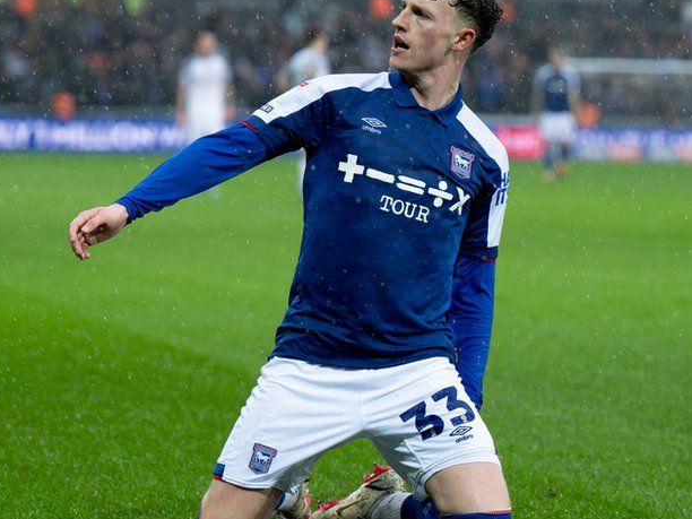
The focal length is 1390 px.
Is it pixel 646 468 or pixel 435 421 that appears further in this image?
pixel 646 468

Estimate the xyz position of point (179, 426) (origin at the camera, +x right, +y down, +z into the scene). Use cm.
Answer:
(-73, 73, 613)

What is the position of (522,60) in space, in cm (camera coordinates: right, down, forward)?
(433, -486, 3399)

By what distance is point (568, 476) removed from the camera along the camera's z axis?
17.8 ft

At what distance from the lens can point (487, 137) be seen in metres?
4.59

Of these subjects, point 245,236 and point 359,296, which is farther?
point 245,236

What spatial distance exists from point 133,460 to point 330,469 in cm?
78

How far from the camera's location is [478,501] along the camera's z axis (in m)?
4.29

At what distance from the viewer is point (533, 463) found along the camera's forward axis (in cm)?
564

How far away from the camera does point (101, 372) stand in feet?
23.9

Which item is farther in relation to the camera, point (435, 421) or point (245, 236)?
point (245, 236)

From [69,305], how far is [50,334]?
107 cm

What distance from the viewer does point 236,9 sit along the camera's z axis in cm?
3465

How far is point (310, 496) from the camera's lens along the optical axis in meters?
4.73

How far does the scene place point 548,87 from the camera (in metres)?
25.2

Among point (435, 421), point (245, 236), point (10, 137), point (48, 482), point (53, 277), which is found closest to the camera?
point (435, 421)

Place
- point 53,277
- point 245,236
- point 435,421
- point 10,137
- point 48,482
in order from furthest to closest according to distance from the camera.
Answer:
1. point 10,137
2. point 245,236
3. point 53,277
4. point 48,482
5. point 435,421

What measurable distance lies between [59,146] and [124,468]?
23643 millimetres

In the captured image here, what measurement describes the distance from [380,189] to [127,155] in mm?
24169

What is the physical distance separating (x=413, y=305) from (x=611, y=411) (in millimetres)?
2533

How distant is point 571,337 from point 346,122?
4636mm

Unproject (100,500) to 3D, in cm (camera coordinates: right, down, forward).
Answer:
(-87, 85, 493)

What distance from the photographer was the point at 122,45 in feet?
106
